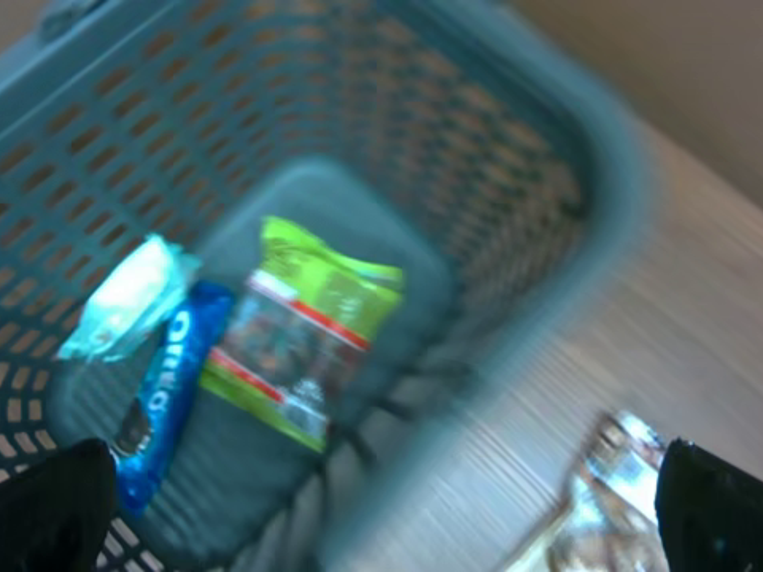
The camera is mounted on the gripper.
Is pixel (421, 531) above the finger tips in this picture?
no
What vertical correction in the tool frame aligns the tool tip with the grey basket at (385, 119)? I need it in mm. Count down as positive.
-13
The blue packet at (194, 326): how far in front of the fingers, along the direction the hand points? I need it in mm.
311
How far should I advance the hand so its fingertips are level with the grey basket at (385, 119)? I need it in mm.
345
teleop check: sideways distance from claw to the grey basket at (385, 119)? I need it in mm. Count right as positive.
5
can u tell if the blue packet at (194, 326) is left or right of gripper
left
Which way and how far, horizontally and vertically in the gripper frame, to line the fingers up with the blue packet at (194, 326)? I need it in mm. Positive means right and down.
(-158, 153)
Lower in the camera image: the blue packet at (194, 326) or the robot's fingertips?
the robot's fingertips
